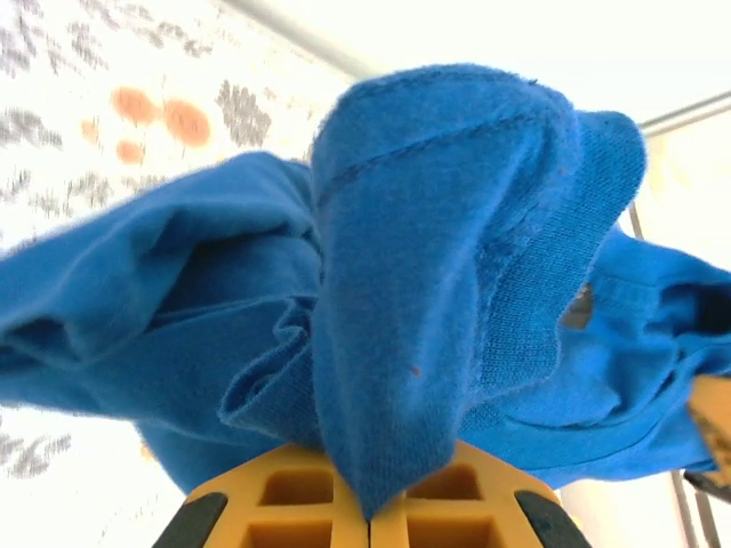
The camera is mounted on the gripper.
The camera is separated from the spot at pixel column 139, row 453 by 10.8 inches.
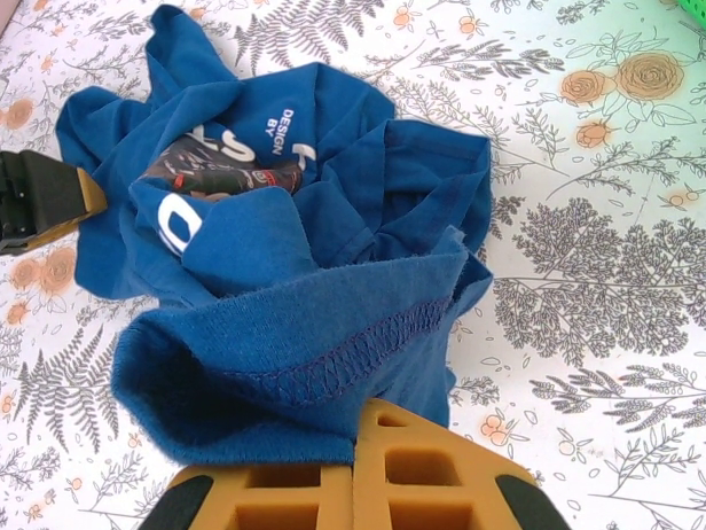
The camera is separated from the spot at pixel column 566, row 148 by 12.1 inches.
